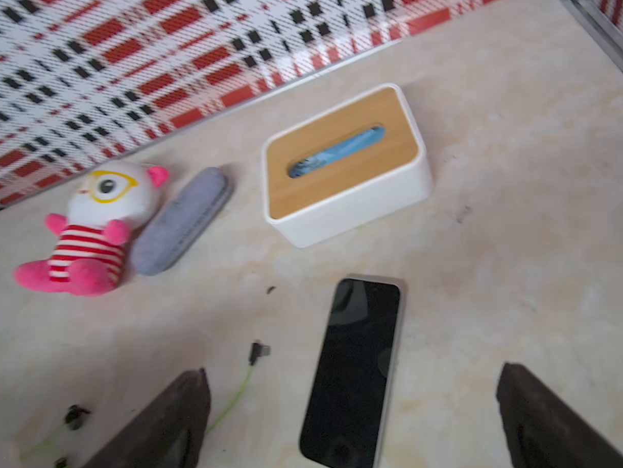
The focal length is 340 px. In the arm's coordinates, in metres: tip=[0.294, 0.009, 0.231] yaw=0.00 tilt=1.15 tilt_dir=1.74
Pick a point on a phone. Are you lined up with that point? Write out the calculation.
Phone: at (347, 402)
Where the gripper would land if lowered straight down: (452, 455)
Gap right in the picture ≈ -0.082 m
Gap up in the picture ≈ 0.035 m
Picture right, in the arm's axes = (cos(yaw), sin(yaw)) = (cos(0.00), sin(0.00)) = (1.000, 0.000)
Picture up, in the arm's axes = (-sin(yaw), cos(yaw)) = (0.000, 1.000)
Move = gap right * picture right + gap up * picture up = -0.082 * (1.000, 0.000) + 0.035 * (0.000, 1.000) = (-0.082, 0.035) m
New position = tip + move = (0.294, 0.009) + (-0.082, 0.035) = (0.212, 0.044) m
Distance to move = sqrt((-0.082)^2 + 0.035^2) = 0.089 m
Lined up (within 0.02 m)? 0.089 >= 0.02, so no
